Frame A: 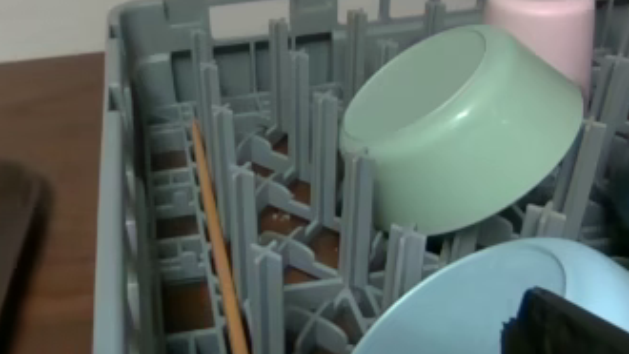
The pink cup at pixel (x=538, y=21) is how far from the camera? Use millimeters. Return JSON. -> {"result_mm": 373}
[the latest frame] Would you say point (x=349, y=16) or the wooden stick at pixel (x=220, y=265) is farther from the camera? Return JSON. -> {"result": "point (x=349, y=16)"}
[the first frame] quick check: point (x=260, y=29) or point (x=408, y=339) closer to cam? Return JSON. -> {"result": "point (x=408, y=339)"}
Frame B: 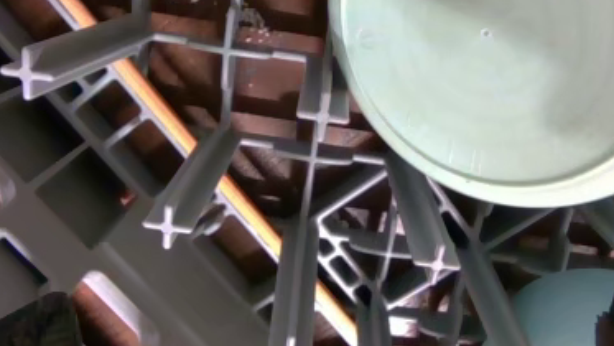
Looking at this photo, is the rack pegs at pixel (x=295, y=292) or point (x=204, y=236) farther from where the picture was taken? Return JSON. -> {"result": "point (x=204, y=236)"}
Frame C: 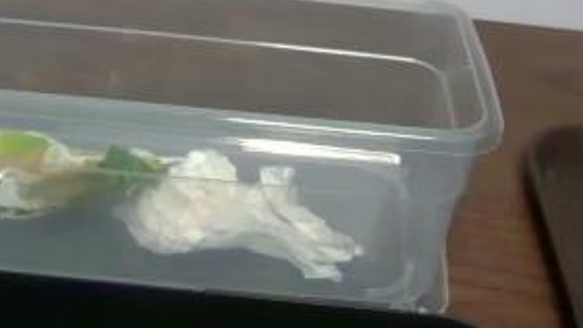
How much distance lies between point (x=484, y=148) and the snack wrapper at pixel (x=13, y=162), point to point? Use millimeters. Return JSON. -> {"result_mm": 185}
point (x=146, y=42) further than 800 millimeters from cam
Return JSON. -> {"result": false}
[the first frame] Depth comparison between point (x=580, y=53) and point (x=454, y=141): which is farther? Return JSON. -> {"result": "point (x=580, y=53)"}
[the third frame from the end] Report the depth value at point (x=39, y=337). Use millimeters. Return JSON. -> {"result_mm": 310}
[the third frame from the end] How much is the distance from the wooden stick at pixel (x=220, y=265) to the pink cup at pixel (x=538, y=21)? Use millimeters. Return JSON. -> {"result_mm": 225}
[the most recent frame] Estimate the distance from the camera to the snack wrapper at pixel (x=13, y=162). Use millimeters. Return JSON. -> {"result_mm": 276}
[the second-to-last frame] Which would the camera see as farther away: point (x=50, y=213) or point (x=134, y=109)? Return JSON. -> {"result": "point (x=134, y=109)"}
